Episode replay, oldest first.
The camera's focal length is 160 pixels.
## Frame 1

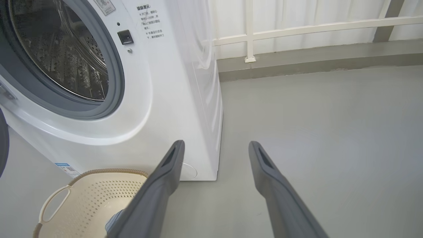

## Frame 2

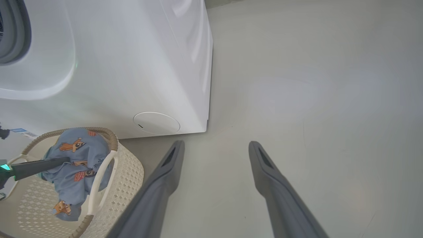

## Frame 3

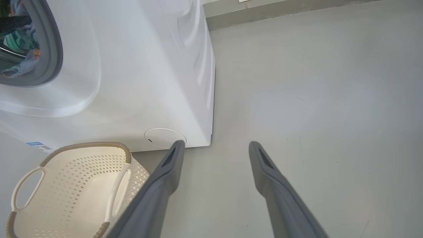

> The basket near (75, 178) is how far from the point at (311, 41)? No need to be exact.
936 millimeters
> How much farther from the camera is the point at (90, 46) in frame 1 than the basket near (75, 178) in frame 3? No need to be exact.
169 millimeters
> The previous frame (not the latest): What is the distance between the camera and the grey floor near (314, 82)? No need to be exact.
428 millimeters
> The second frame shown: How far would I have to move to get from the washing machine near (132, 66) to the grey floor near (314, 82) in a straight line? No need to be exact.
435 millimeters
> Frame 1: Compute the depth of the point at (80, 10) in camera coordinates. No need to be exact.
248 millimeters
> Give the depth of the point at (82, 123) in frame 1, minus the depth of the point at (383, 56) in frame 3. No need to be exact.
-69 millimeters
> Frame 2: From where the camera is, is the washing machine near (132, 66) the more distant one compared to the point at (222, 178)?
no
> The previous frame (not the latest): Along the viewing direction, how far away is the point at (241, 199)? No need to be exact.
320 millimeters
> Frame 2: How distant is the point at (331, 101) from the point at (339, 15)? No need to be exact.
397 millimeters
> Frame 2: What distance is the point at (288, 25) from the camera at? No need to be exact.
586 millimeters
